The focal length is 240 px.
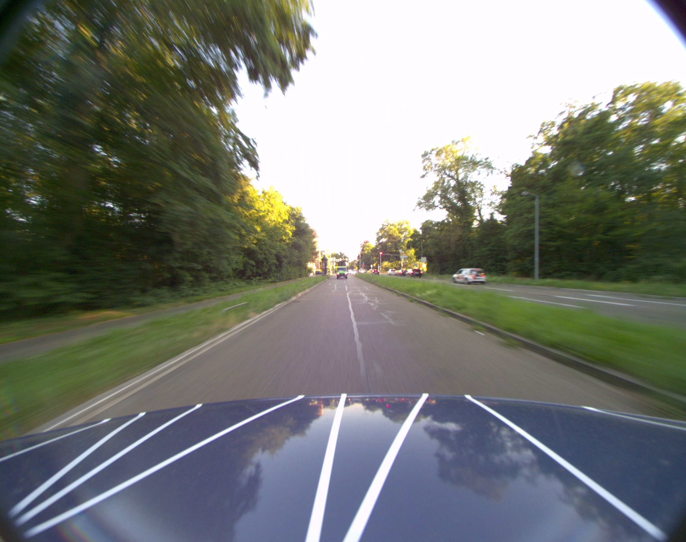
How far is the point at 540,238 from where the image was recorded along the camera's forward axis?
20.1 metres

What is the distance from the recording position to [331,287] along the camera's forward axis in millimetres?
23721

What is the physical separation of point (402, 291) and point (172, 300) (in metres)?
12.8

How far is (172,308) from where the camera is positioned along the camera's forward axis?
11.2 m

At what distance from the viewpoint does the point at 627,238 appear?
18.2 meters

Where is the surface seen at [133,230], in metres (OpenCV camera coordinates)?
(-9.20, -1.88, 10.52)

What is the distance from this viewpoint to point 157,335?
6133 mm

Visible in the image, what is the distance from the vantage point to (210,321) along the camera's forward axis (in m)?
7.24

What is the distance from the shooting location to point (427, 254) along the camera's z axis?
5075 cm

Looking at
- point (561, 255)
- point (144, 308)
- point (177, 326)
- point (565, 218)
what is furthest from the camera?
point (561, 255)

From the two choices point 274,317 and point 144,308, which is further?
point 144,308

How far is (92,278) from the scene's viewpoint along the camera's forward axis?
8521 mm

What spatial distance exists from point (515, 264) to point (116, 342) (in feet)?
105

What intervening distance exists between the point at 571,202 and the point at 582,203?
3.65 m

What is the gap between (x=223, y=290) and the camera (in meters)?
17.8

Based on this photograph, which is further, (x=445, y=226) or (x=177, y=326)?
(x=445, y=226)

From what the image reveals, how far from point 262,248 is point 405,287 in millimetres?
15000

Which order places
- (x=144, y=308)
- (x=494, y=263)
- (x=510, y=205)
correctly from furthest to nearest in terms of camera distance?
(x=494, y=263) > (x=510, y=205) > (x=144, y=308)

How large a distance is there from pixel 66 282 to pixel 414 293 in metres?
14.0

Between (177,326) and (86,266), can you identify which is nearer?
(177,326)

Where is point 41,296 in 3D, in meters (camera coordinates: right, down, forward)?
(-8.77, 0.66, 6.97)

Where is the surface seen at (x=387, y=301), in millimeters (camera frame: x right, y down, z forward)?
(2200, 1429, 12357)

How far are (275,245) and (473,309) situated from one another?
26.5 metres
